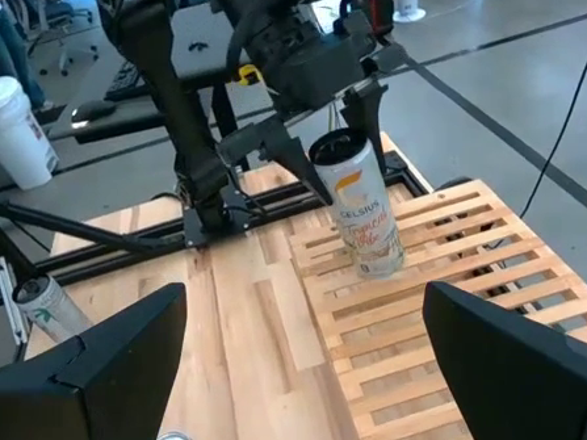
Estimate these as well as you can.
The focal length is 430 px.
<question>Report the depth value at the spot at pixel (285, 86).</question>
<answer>34.5 cm.</answer>
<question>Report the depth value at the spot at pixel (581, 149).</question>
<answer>209.2 cm.</answer>
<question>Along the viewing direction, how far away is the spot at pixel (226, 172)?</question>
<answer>70.8 cm.</answer>
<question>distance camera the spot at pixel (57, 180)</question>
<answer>270.9 cm.</answer>
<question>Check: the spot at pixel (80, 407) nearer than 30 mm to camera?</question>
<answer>No.</answer>
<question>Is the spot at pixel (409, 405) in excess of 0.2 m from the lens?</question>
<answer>Yes.</answer>
